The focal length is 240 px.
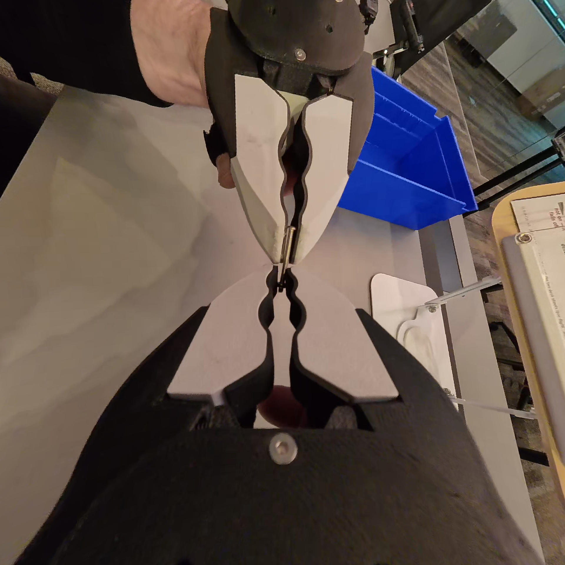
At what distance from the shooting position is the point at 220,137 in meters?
0.129

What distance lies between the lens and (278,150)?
120 millimetres

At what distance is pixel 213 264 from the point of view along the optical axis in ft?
0.909

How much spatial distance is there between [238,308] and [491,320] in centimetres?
252.7

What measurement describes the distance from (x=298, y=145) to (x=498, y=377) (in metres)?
0.585

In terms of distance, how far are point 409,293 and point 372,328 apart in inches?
14.80

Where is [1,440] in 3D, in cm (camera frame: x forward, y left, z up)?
(17.0, 20.2, -11.3)

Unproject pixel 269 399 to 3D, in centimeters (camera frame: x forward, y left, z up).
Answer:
(24.5, 1.3, -12.1)

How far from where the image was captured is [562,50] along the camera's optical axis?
145.90 inches

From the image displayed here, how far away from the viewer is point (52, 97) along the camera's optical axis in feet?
1.142

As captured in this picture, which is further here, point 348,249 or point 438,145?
point 438,145

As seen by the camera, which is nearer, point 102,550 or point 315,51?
point 102,550

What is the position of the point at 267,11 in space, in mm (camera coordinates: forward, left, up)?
(116, 7, 133)

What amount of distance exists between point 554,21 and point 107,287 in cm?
652.8

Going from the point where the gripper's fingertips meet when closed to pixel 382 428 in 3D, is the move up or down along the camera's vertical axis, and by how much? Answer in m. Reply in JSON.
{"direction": "down", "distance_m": 0.043}

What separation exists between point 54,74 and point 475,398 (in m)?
0.697

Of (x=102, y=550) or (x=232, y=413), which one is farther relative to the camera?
(x=232, y=413)

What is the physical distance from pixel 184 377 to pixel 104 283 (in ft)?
0.695

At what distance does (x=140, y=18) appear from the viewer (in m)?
0.168

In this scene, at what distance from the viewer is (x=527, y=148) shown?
3849mm

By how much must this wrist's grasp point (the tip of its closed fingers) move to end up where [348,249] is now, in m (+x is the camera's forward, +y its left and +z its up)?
(0.238, -0.107, 0.046)

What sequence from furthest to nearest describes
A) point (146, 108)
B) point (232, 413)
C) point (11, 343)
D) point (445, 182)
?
1. point (445, 182)
2. point (146, 108)
3. point (11, 343)
4. point (232, 413)

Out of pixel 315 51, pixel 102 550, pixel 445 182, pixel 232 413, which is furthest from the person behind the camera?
pixel 445 182

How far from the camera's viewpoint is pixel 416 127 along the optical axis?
0.471 m

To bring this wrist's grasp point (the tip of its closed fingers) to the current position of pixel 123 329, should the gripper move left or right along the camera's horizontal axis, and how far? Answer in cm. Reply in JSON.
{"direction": "left", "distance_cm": 14.9}

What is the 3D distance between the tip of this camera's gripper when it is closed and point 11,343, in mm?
225

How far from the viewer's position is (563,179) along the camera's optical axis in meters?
3.919
